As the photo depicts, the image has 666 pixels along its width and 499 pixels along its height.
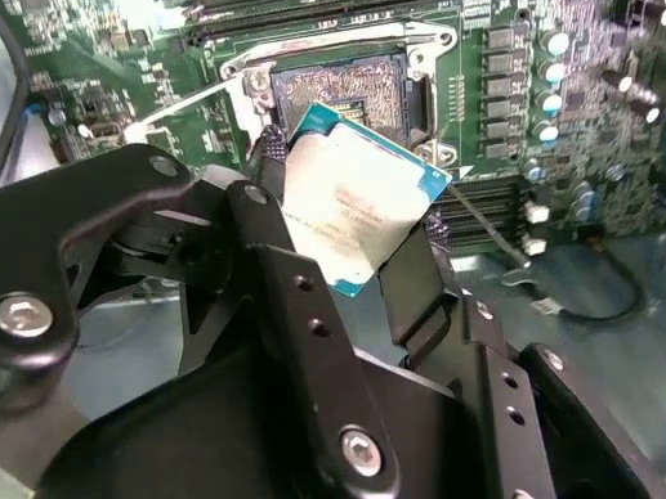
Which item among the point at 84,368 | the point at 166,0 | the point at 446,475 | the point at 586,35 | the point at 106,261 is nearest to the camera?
the point at 446,475

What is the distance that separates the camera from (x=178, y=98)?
231 mm

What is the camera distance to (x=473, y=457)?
7.8 centimetres

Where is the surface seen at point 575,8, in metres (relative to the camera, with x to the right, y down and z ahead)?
(0.100, -0.100, 0.212)

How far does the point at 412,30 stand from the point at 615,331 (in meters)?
0.161

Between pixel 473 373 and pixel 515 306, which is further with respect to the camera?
pixel 515 306

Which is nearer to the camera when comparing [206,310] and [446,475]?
[446,475]

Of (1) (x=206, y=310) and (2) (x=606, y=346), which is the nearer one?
(1) (x=206, y=310)

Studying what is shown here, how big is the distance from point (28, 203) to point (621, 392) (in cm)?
22.2

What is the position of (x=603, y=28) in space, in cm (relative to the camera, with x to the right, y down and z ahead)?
(11.4, -9.3, 21.7)

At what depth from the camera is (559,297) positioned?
256 mm

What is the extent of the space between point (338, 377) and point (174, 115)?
7.80 inches

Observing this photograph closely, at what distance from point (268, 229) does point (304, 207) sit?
0.159ft

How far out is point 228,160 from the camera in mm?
250

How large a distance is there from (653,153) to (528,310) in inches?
3.81

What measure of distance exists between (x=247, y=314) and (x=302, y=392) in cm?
2.5

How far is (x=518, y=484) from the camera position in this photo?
72 millimetres

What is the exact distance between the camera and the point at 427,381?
0.308 ft

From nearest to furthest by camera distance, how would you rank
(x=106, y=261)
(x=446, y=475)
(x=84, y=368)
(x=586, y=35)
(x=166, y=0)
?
(x=446, y=475) → (x=106, y=261) → (x=166, y=0) → (x=586, y=35) → (x=84, y=368)

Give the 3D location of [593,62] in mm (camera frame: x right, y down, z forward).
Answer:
(113, -82, 226)

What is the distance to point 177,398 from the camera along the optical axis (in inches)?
2.51

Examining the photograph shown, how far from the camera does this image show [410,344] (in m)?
0.132

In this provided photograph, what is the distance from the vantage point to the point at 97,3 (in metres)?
0.206
